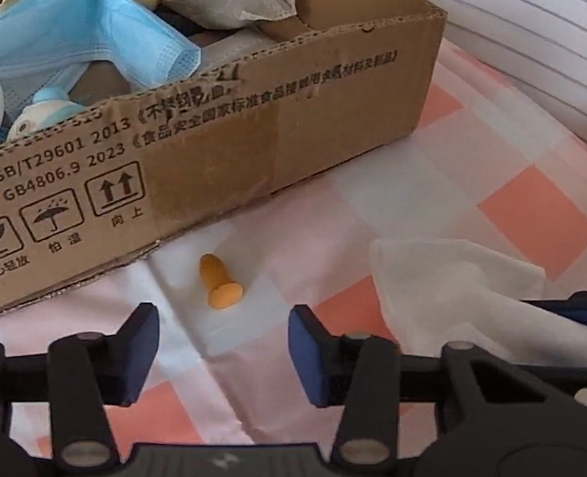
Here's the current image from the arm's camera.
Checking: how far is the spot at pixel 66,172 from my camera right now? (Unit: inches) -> Seen from the camera, the spot at pixel 66,172 lies at a depth of 5.4 inches.
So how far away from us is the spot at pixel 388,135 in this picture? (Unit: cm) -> Looking through the camera, the spot at pixel 388,135 is about 23.8 centimetres away.
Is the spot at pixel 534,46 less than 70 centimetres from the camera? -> Yes
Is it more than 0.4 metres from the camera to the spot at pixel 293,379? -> No
